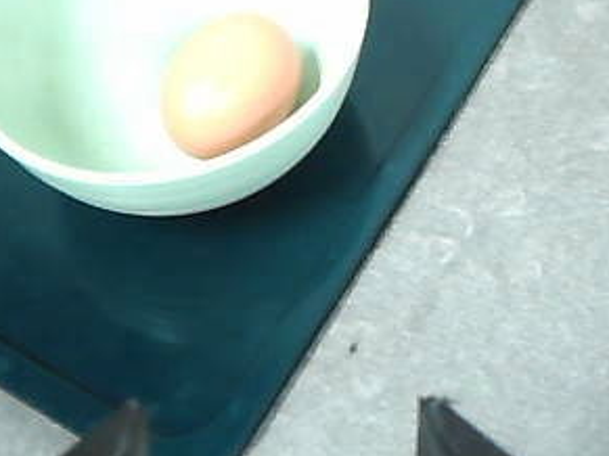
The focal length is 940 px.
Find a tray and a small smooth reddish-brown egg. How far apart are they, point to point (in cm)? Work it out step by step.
Tray: at (76, 304), depth ≈ 31.8 cm
Small smooth reddish-brown egg: at (233, 74), depth ≈ 31.4 cm
Difference across the image ≈ 9.3 cm
Depth difference = 31.8 - 31.4 = 0.4 cm
Total distance = √(difference across the image² + depth difference²) = √(9.3² + 0.4²) = 9.3 cm
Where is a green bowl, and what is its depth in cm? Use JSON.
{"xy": [80, 9], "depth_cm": 34.0}
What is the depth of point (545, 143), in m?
0.332
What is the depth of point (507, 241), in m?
0.314
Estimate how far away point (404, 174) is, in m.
0.326
